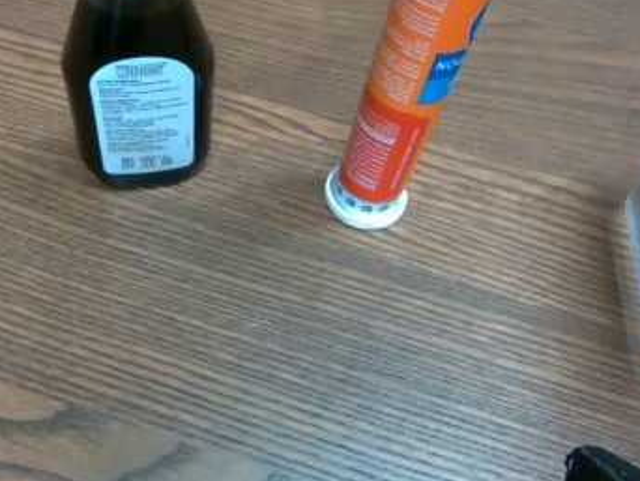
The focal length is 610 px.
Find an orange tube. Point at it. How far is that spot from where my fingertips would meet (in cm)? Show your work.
Where the fingertips would meet: pixel (264, 469), depth: about 9.5 cm
Orange tube: pixel (420, 45), depth: about 18.0 cm
Forward = object depth - fingertip depth = 18.0 - 9.5 = 8.5 cm
Right of the fingertips: about 4.5 cm
Down from the fingertips: about -9.6 cm
Straight-line distance = sqrt(forward^2 + right^2 + down^2) = sqrt(8.5^2 + 4.5^2 + (-9.6)^2) = 13.6 cm
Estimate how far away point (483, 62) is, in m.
0.32
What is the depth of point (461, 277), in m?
0.24
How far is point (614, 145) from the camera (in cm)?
29.4
